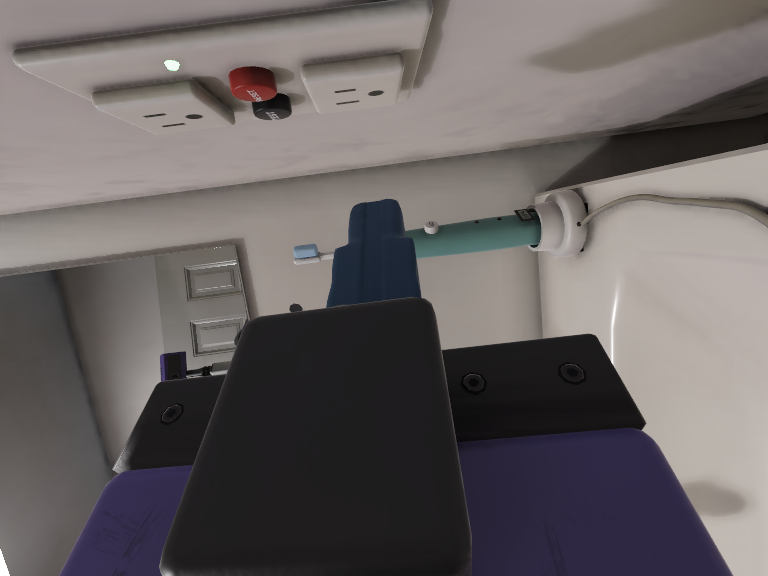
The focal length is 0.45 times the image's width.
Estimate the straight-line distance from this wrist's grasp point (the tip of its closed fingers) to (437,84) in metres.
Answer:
0.082

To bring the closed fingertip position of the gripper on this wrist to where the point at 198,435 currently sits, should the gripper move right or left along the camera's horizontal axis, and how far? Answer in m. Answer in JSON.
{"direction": "left", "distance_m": 0.034}

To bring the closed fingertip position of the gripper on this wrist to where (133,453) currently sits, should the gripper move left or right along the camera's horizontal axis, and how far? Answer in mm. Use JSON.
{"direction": "left", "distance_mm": 46}

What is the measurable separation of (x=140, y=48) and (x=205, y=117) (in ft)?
0.132

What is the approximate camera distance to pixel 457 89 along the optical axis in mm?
188

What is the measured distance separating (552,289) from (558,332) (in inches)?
1.81

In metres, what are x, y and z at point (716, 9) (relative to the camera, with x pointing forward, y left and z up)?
(0.138, -0.127, 0.106)

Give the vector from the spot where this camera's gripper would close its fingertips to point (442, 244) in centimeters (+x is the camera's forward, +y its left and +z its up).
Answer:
(15.8, -5.2, 1.2)

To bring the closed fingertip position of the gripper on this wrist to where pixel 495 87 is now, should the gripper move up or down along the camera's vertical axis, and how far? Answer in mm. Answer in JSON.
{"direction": "up", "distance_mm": 81}

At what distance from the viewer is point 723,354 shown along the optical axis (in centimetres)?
26.7

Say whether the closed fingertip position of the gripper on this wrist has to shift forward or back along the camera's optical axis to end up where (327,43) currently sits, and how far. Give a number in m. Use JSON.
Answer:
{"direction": "back", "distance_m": 0.042}

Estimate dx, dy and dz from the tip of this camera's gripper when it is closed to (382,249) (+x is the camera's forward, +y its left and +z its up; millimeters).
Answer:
(-36, -1, -13)

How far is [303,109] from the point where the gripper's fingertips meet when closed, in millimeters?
70

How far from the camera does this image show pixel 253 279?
403 mm

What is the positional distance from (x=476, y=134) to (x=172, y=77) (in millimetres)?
236

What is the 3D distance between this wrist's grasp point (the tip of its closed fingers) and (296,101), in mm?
67

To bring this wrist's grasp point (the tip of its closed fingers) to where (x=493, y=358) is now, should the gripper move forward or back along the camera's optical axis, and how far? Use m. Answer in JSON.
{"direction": "back", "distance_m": 0.085}

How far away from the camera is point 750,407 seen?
27.1 centimetres

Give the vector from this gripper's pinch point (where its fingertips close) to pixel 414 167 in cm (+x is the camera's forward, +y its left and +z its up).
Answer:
(23.3, -3.4, 10.4)

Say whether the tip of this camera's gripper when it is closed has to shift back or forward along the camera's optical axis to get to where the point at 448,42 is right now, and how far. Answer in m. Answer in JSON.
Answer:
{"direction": "back", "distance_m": 0.020}
